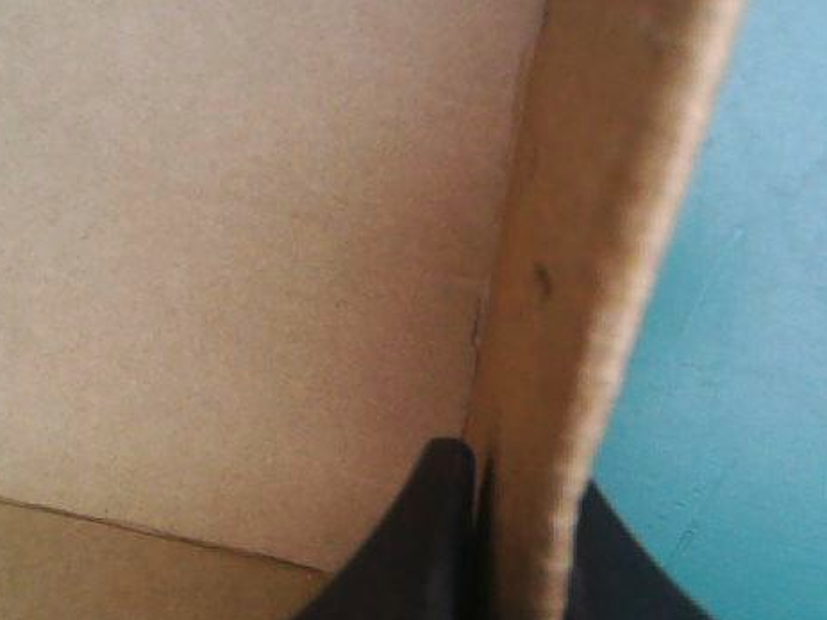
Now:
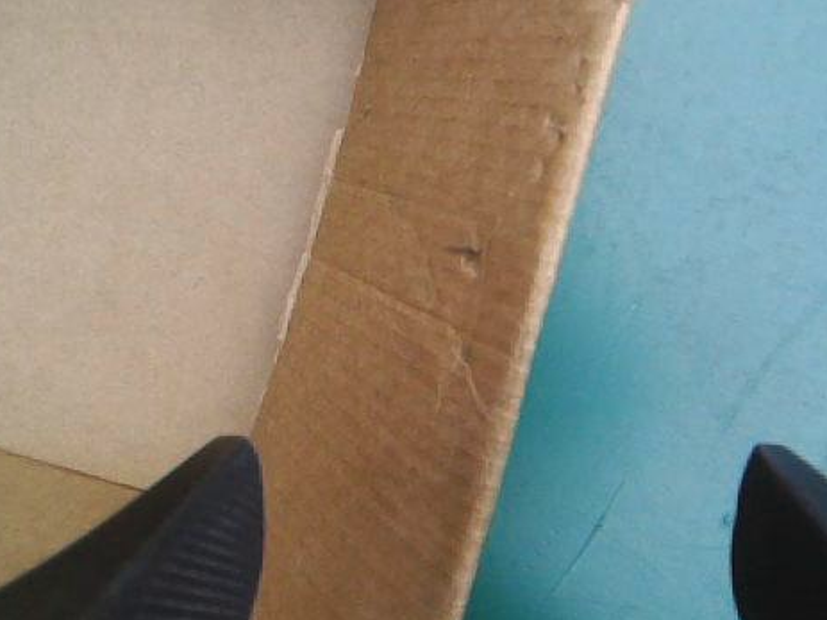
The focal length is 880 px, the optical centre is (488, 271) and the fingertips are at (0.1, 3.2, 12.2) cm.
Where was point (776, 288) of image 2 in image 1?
out of view
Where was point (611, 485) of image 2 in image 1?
[705, 482]
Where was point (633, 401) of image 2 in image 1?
[737, 367]
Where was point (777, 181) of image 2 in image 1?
out of view
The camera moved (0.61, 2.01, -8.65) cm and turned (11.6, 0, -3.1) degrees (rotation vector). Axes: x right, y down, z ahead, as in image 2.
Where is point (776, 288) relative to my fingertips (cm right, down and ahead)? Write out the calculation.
In image 1: out of view, so can't triangulate
Depth ≈ 25.6 cm
Right of the camera = (x - centre x) · depth / focal length = (776 - 488) · 25.6 / 880 = 8.4 cm
Down from the camera = (y - centre y) · depth / focal length = (288 - 271) · 25.6 / 880 = 0.5 cm
From the fingertips = (right, down, depth) - fingertips = (8.4, 0.5, 25.6) - (0.1, 3.2, 12.2) = (8.3, -2.7, 13.4) cm
Between the fingers? no
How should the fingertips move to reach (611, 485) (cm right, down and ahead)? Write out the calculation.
In image 1: (705, 482)
Lens distortion: small
Without the rotation = (705, 482) rotated by (-11.6, 0, 3.1) degrees = (704, 696)
Parallax in y = 696 - 485 = 211 px
Pixels from centre = 696 - 271 = 425 px
Depth = (focal length · move down - pixels from centre · move ahead) / parallax = (880 · 2.01 - 425 · (-8.65)) / 211 = (1768.8 - (-3676.25)) / 211 = 5445.05 / 211 = 25.8 cm
Right of the camera = (x - centre x) · depth / focal length = (611 - 488) · 25.8 / 880 = 3.6 cm
Down from the camera = (y - centre y) · depth / focal length = (485 - 271) · 25.8 / 880 = 6.3 cm
From the fingertips = (right, down, depth) - fingertips = (3.6, 6.3, 25.8) - (0.1, 3.2, 12.2) = (3.5, 3.1, 13.6) cm
Between the fingers? no
